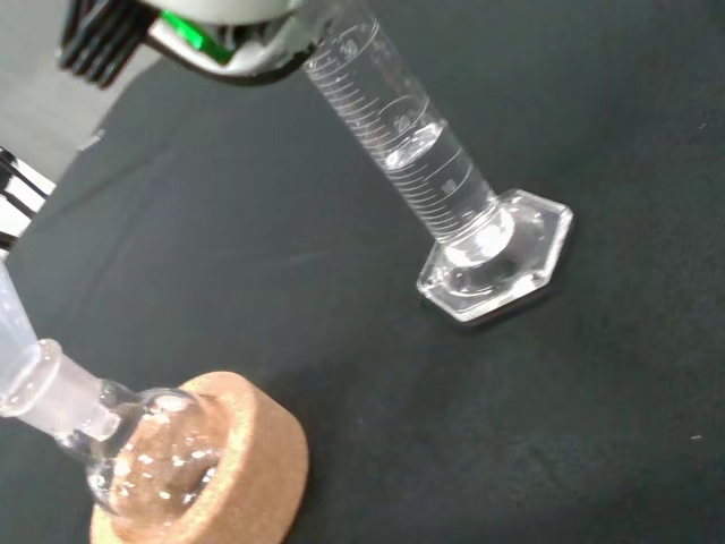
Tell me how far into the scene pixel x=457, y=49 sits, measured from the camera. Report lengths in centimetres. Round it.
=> 41 cm
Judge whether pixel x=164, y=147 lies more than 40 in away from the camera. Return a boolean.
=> false
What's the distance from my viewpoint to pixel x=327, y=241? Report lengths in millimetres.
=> 348 mm
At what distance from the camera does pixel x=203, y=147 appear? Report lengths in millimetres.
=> 571 mm
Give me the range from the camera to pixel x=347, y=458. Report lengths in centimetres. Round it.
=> 24 cm
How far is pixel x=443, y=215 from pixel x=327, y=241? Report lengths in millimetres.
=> 119 mm
